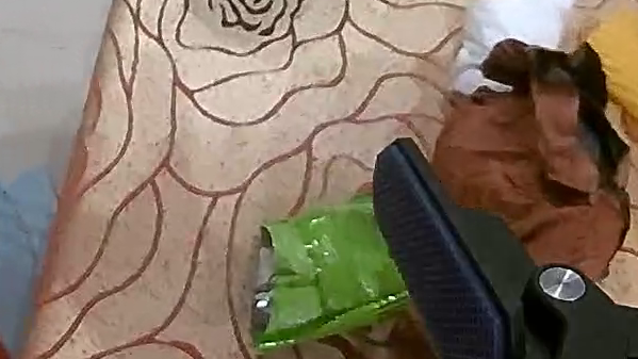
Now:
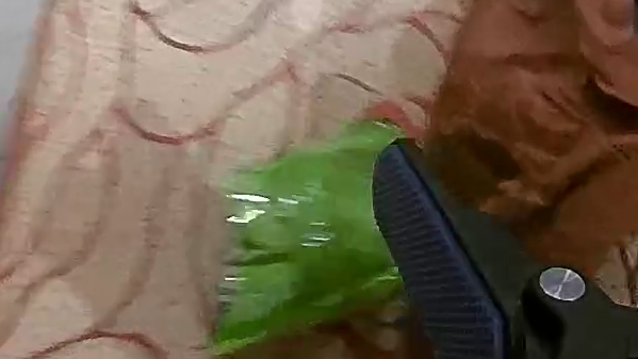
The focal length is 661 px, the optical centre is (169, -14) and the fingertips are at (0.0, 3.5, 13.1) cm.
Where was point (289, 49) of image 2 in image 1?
[304, 132]
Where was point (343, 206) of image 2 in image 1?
[355, 251]
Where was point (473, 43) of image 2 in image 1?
[454, 139]
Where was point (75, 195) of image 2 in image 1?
[128, 231]
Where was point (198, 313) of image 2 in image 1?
[231, 328]
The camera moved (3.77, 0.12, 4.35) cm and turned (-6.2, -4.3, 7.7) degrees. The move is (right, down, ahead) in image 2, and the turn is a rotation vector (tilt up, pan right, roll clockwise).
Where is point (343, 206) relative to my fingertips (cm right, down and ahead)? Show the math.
Match in image 1: (355, 251)
Lens distortion: too large to triangulate
Depth by eye ≈ 13.1 cm
Right of the camera ≈ 3.7 cm
Down from the camera ≈ 4.7 cm
Offset = (right, down, depth) - fingertips = (3.7, 4.7, 13.1) - (0.0, 3.5, 13.1) = (3.7, 1.2, 0.0) cm
If I closed now, would that point be between the fingertips? maybe
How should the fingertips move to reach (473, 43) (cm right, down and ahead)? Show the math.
Match in image 1: (454, 139)
Lens distortion: too large to triangulate
Depth by eye ≈ 13.6 cm
Right of the camera ≈ 6.8 cm
Down from the camera ≈ 1.3 cm
Offset = (right, down, depth) - fingertips = (6.8, 1.3, 13.6) - (0.0, 3.5, 13.1) = (6.8, -2.2, 0.5) cm
If I closed now, would that point be between the fingertips? no
